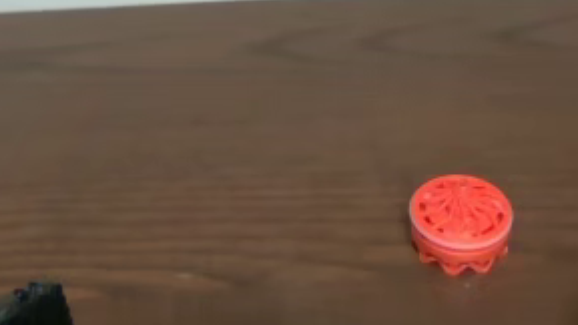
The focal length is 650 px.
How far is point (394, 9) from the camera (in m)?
0.593
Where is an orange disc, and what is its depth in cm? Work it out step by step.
Location: (458, 207)
Edge pixels: (412, 224), (510, 224)
Size in pixels = 510 - 412 = 98 px
True size: about 4.9 cm
Depth = focal length * true size / size in pixels = 650 * 4.9 / 98 = 32.5 cm
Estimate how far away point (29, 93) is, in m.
0.482
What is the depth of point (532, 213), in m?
0.361
